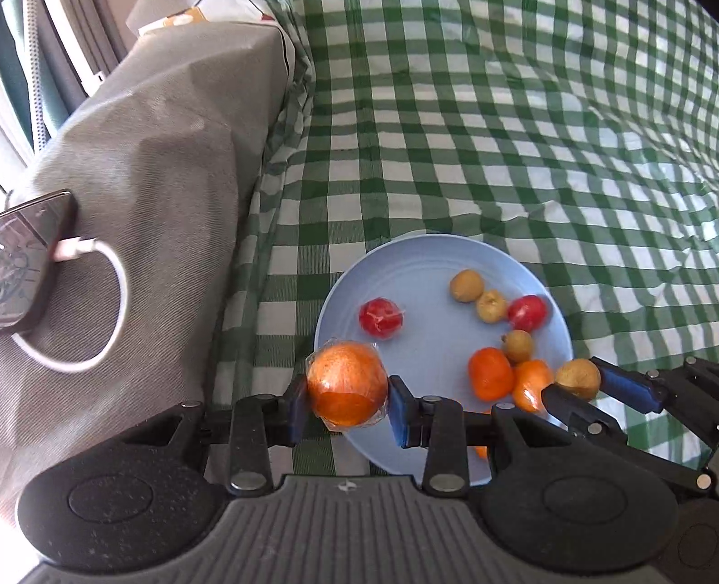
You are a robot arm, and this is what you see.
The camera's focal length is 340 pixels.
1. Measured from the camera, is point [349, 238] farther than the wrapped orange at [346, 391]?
Yes
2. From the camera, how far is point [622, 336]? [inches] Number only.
9.8
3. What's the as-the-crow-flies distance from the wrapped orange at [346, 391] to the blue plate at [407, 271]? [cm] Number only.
16.5
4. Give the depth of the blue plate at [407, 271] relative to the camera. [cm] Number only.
27.6
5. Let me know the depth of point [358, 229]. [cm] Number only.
31.4
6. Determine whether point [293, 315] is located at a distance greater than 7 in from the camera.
Yes
